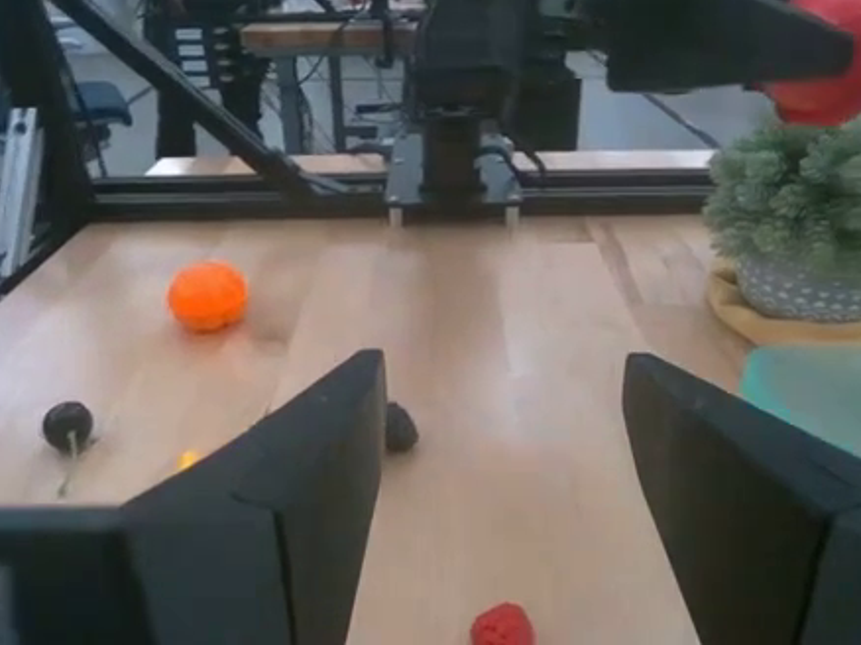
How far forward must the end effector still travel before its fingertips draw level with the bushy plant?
Approximately 25.9 cm.

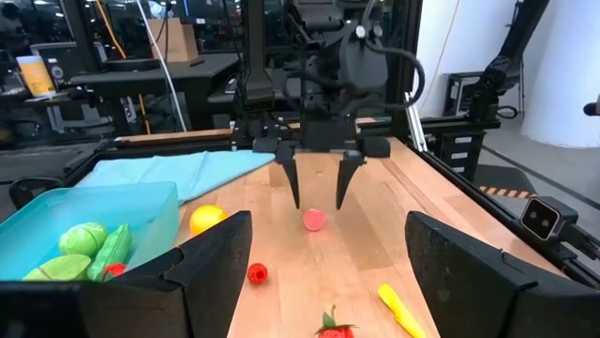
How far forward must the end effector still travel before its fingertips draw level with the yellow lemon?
Approximately 26.7 cm.

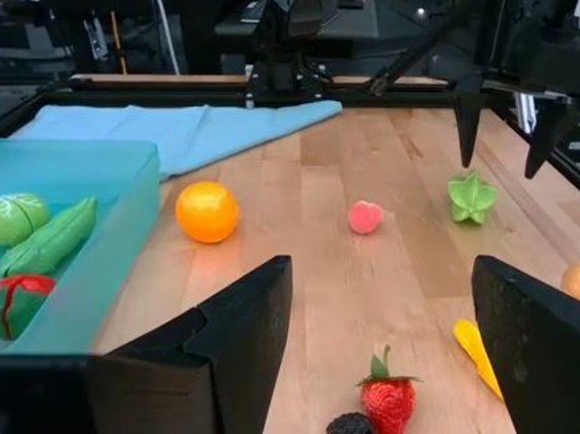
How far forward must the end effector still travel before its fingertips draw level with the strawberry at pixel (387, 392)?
Approximately 9.6 cm.

